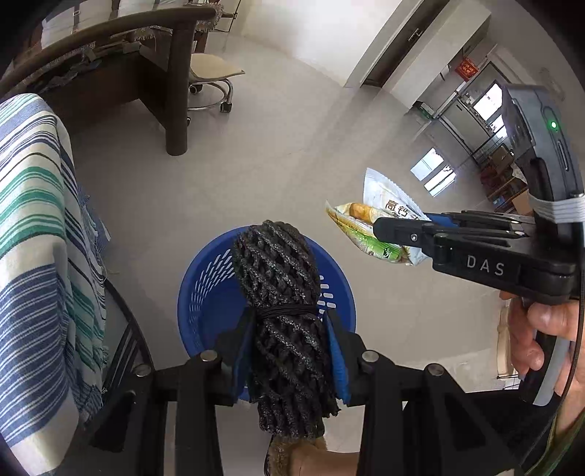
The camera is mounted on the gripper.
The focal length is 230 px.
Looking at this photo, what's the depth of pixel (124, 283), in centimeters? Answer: 43
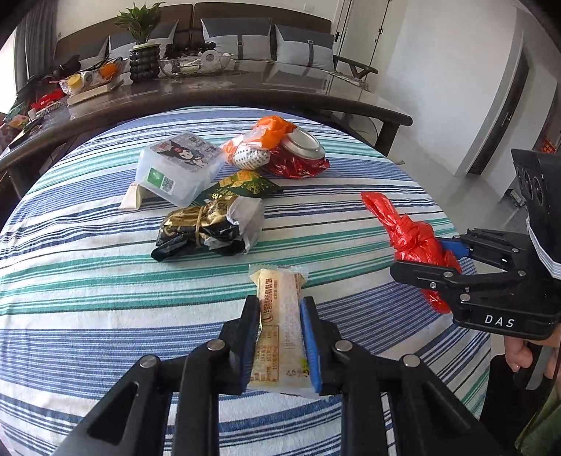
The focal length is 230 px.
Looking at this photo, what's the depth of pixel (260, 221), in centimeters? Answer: 18
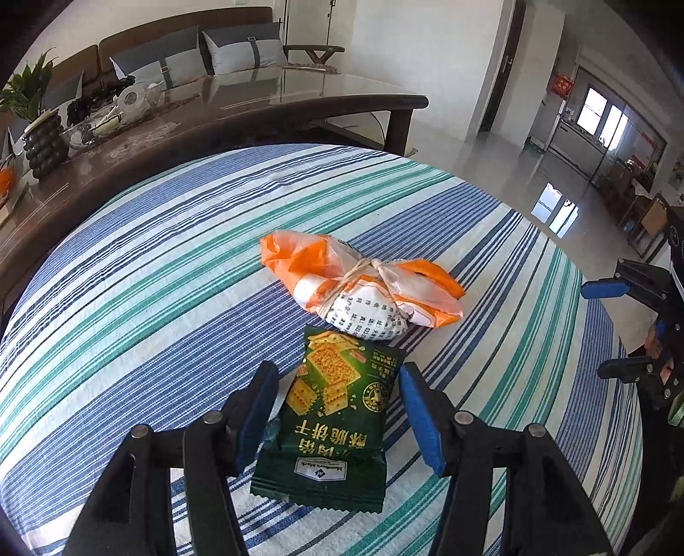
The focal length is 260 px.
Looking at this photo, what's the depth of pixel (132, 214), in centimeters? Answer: 19
